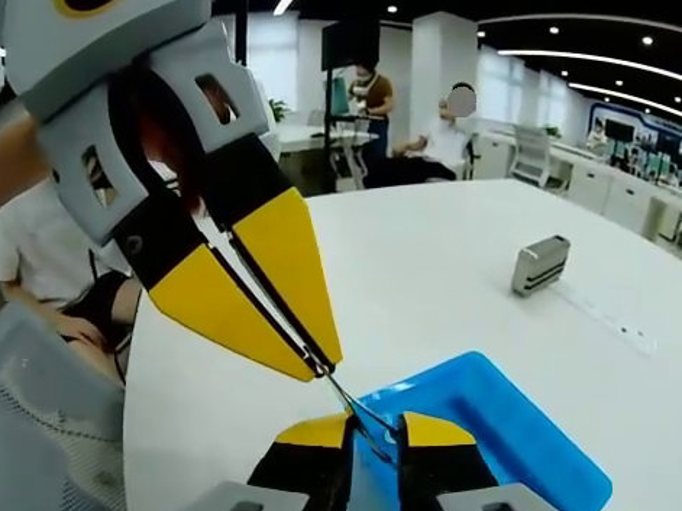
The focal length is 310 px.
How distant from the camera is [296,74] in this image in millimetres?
3432

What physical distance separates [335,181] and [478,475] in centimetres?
229.6

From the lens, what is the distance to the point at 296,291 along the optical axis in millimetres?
82

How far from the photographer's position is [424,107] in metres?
3.307

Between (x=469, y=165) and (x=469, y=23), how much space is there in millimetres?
2355

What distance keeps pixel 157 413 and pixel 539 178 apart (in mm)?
2983

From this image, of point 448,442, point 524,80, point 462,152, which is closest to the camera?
point 448,442

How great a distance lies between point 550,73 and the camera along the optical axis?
399.9 cm

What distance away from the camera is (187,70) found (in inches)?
3.15

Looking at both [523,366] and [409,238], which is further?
[409,238]

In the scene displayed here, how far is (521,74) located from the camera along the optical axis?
3.940 metres

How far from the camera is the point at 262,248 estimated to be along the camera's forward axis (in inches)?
3.16

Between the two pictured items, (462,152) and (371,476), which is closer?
(371,476)

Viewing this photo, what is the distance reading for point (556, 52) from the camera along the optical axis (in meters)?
3.101

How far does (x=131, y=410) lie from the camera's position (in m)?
0.226

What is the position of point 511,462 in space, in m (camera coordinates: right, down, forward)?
(0.132, 0.167, 0.174)

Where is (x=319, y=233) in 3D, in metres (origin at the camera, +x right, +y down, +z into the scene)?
(-0.041, -0.041, 0.579)

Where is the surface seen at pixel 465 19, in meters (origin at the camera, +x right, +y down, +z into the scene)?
(1.437, -2.965, 2.718)

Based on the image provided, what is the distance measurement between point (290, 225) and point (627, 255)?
79.0 centimetres

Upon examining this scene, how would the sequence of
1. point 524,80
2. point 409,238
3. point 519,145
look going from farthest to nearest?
point 524,80, point 519,145, point 409,238

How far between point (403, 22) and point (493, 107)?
1.981m

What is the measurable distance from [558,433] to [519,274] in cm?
26.8
